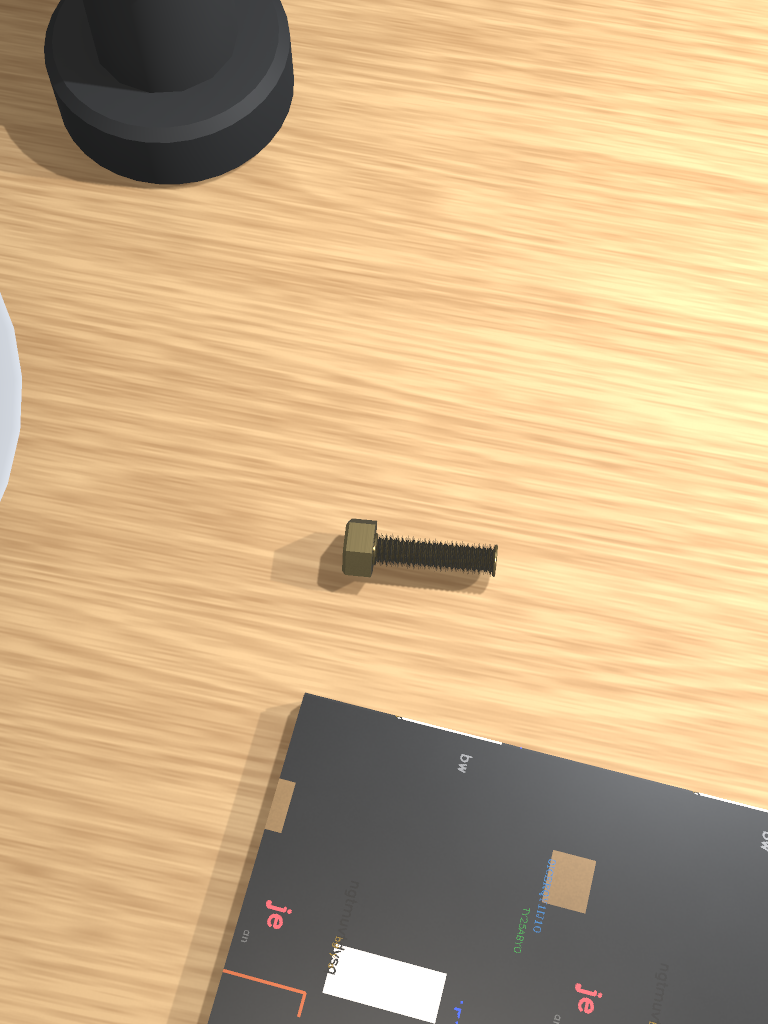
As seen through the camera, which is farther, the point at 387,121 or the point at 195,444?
the point at 387,121

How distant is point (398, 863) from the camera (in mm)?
500

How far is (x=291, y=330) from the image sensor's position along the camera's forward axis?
1.934 feet

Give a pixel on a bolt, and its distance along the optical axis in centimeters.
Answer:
(379, 549), 54.0 centimeters

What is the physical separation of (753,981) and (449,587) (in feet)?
0.541

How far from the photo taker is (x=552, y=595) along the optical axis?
547mm

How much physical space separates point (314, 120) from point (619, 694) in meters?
0.265

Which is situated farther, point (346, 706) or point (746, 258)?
point (746, 258)

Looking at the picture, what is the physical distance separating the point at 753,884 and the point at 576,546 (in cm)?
13.2

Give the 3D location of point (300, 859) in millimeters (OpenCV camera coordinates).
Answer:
(-27, 113, 501)

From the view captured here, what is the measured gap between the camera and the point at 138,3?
0.545 meters

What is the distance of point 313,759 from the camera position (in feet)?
1.686

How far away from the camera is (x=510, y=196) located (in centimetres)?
61.2

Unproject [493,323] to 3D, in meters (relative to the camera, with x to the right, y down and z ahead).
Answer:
(0.042, -0.072, 0.590)

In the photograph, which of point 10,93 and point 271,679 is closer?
point 271,679

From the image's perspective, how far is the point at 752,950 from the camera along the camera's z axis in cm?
48.9

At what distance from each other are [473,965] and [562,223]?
286 mm

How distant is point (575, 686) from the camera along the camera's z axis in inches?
21.02
